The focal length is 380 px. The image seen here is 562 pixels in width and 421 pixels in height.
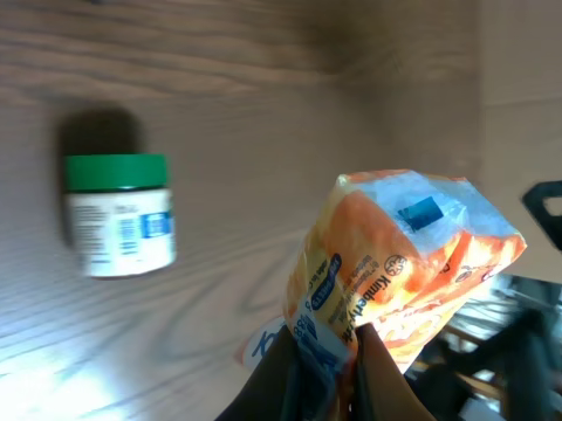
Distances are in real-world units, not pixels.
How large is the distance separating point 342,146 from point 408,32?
0.251m

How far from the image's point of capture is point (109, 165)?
10.13 inches

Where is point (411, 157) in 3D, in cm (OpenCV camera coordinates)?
(22.5, -9.2, 63.6)

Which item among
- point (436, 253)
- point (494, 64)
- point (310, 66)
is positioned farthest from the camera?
point (494, 64)

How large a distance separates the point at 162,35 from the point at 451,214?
0.327 m

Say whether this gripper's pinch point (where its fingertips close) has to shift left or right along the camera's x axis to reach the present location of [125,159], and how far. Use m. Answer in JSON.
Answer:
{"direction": "left", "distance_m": 0.109}

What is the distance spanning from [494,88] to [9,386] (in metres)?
0.917

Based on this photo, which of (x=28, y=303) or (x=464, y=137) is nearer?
(x=28, y=303)

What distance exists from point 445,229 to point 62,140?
11.67 inches

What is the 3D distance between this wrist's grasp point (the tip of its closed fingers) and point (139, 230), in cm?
20.2

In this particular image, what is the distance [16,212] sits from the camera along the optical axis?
0.279 m

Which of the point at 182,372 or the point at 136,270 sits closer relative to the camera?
the point at 136,270

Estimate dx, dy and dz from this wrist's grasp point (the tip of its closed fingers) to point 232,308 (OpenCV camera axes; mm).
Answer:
(-59, 70, 315)

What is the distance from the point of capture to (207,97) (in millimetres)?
368

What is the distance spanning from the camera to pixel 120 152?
0.320 m

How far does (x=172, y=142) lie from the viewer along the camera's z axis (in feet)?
1.145

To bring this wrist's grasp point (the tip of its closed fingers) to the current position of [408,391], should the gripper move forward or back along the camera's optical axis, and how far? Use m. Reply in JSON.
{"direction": "back", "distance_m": 0.034}

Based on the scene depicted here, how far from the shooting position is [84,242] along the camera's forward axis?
264mm

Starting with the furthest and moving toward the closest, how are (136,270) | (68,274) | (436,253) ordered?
(68,274) > (136,270) > (436,253)

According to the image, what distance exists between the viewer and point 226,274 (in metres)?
0.400

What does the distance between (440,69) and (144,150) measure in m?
0.578

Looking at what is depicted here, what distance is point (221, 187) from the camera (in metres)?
0.387

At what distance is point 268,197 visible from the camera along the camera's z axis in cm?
42.8

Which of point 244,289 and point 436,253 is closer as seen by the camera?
point 436,253

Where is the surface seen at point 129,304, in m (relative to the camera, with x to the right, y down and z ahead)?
(-0.128, 0.080, 0.337)

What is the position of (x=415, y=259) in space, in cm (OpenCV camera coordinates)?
(2.4, 0.9, 6.7)

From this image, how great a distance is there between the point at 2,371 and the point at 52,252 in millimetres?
86
